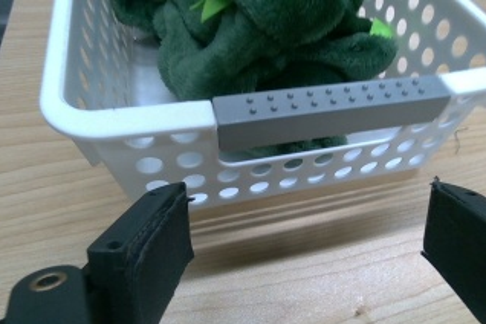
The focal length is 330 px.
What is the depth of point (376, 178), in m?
0.184
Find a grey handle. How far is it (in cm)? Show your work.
Pixel: (332, 110)
Opposite edges: (330, 84), (336, 134)
Span in pixels = √((336 - 330)² + (134 - 84)²) = 50 px
True span ≈ 1.6 cm
Distance = focal length · true span / span in pixels = 330 · 1.6 / 50 = 10.6 cm
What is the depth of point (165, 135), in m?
0.094
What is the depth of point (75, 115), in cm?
9.2
